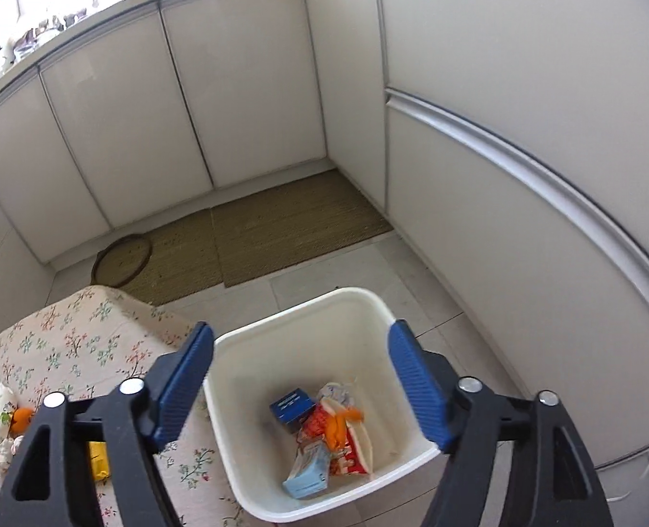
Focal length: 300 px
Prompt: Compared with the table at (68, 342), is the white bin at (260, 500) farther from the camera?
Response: no

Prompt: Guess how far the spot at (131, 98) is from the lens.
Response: 60.1 cm

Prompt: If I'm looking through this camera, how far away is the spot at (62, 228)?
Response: 73.5 cm

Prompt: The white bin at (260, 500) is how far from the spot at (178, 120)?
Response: 88.8 cm

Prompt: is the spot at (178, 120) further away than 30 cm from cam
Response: yes

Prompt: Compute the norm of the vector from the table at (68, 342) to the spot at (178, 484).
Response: 29.2 cm

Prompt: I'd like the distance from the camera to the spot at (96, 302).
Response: 37.8 cm

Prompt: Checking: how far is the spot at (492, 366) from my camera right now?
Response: 51.1 cm

